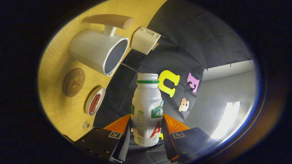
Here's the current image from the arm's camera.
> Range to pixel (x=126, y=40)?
114 mm
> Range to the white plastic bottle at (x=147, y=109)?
99 mm
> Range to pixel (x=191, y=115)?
1358 mm
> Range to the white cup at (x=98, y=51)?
76 mm
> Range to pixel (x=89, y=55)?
77 mm
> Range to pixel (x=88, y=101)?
243 mm
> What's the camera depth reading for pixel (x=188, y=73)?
1123 mm
